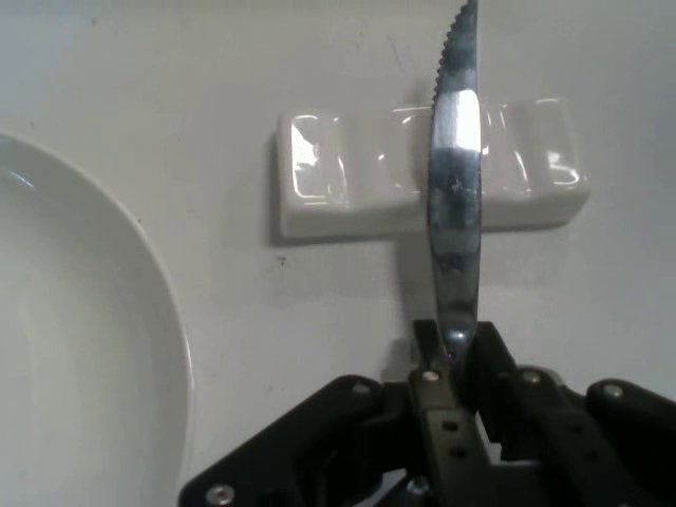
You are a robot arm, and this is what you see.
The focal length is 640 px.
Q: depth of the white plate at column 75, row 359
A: The depth at the white plate at column 75, row 359 is 20.0 centimeters.
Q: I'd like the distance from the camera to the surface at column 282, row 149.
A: The z-distance from the camera to the surface at column 282, row 149 is 21.1 centimeters.
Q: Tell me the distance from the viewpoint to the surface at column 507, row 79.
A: Looking through the camera, the surface at column 507, row 79 is about 24.7 centimeters away.
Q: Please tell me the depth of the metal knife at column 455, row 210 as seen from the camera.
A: The camera's distance to the metal knife at column 455, row 210 comes out to 18.8 centimeters.
